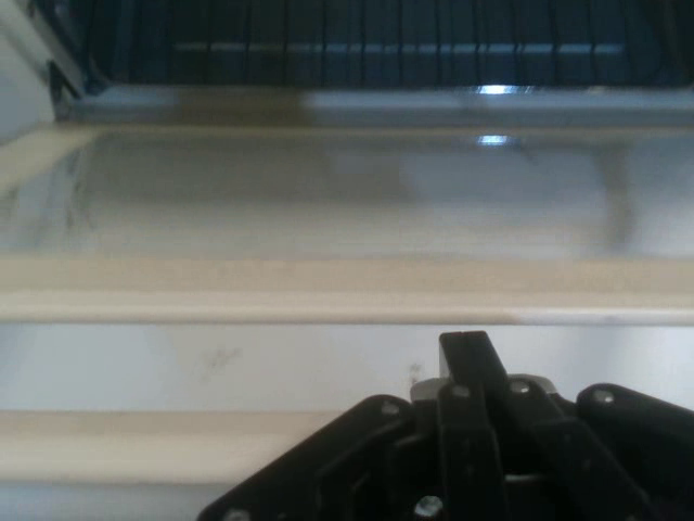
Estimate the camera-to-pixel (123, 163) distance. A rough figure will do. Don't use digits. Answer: Forty-two centimetres.
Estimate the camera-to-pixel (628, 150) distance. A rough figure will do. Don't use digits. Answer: Forty-three centimetres.
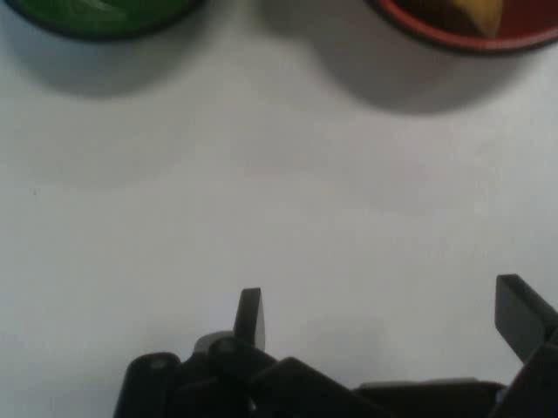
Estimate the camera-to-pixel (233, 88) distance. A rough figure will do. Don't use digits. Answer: Thirty-two centimetres.
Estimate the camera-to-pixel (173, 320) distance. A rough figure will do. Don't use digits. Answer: Thirty-two centimetres.
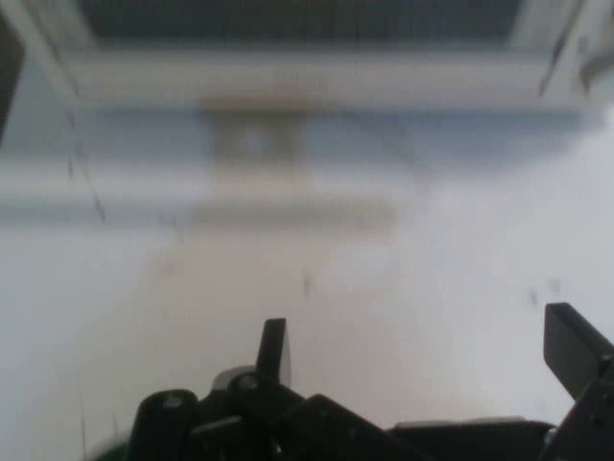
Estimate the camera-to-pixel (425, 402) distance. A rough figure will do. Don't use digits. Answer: Forty-three centimetres.
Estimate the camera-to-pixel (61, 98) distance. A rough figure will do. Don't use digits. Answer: Fifty-one centimetres.
